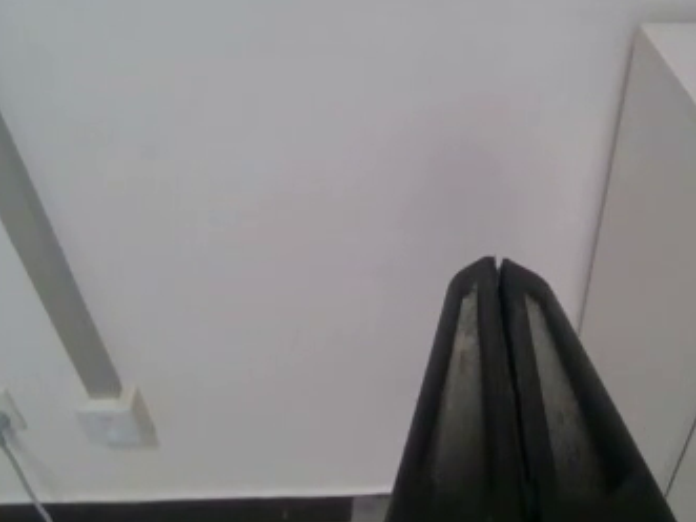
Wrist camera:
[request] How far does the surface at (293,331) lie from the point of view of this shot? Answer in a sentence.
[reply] Measured from the camera, the surface at (293,331) is 74.0 centimetres away.
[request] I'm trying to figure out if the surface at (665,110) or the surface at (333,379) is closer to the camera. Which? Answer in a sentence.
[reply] The nearer to the camera, of the surface at (665,110) and the surface at (333,379), is the surface at (665,110).
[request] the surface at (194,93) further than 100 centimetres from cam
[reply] No.
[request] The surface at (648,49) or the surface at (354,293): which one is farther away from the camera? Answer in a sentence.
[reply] Of the surface at (648,49) and the surface at (354,293), the one sitting further away is the surface at (354,293).
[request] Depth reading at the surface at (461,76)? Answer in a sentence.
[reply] Measured from the camera, the surface at (461,76) is 55.9 centimetres away.
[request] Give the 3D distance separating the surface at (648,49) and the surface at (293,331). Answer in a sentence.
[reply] Going straight from the surface at (648,49) to the surface at (293,331) covers 43.6 centimetres.
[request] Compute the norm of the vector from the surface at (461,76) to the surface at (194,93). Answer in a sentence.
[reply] The 3D distance between the surface at (461,76) and the surface at (194,93) comes to 21.4 centimetres.
